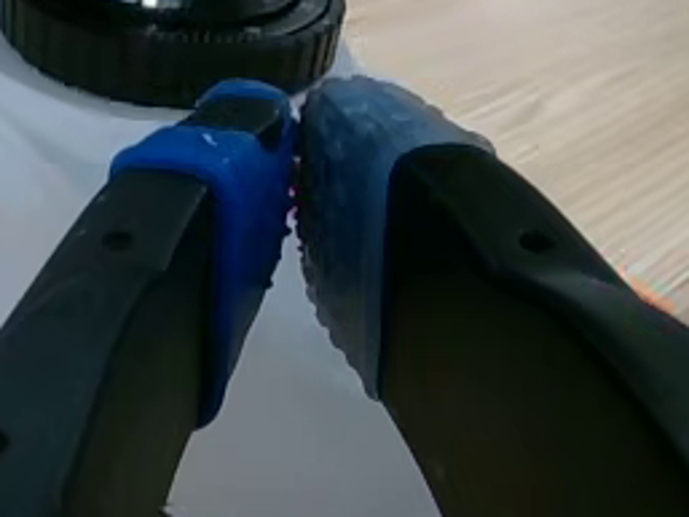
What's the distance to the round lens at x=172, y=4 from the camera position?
Approx. 17.7 centimetres.

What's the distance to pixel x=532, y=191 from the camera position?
Approx. 12.0 centimetres.

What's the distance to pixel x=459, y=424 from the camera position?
Approx. 11.9 centimetres.

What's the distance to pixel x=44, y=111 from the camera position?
Approx. 17.1 centimetres.

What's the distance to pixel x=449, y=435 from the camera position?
Approx. 12.1 centimetres.

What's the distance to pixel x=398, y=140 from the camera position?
Approx. 13.0 centimetres.

